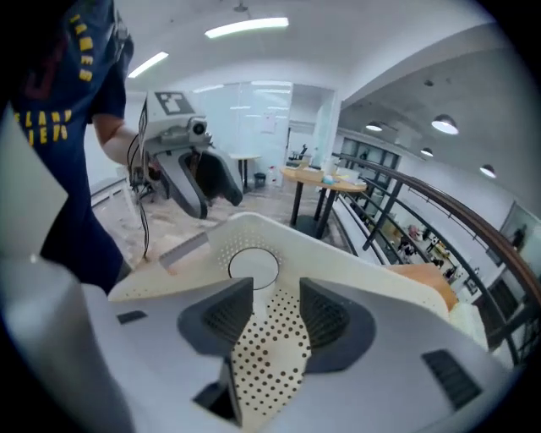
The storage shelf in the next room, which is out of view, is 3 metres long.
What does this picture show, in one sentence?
A fisheye view from a gripper shows its two dark fingers over a pale basket with holes, with a person in a dark blue shirt, another gripper device and an indoor space with a railing beyond.
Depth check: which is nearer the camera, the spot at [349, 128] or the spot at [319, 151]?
The spot at [319, 151].
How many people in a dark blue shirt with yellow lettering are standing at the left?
Just one.
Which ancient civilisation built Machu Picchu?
The Inca civilisation built Machu Picchu.
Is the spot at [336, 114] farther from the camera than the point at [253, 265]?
Yep.
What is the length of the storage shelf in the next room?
3 metres.
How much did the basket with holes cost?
The photo can't tell us what the basket cost.
